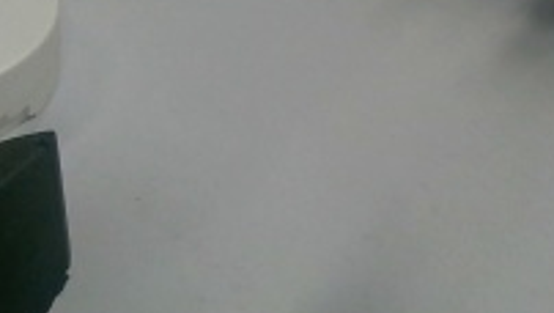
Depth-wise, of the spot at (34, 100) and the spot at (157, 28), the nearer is the spot at (34, 100).
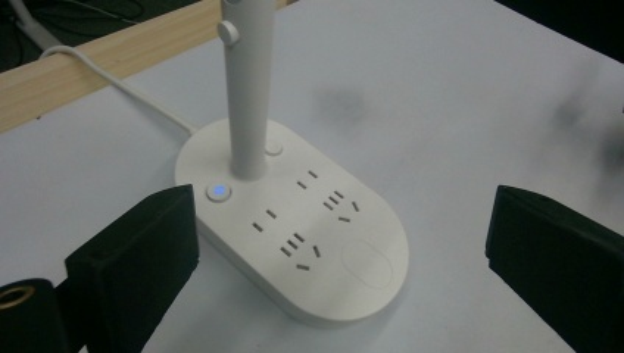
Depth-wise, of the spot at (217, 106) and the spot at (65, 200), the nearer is the spot at (65, 200).
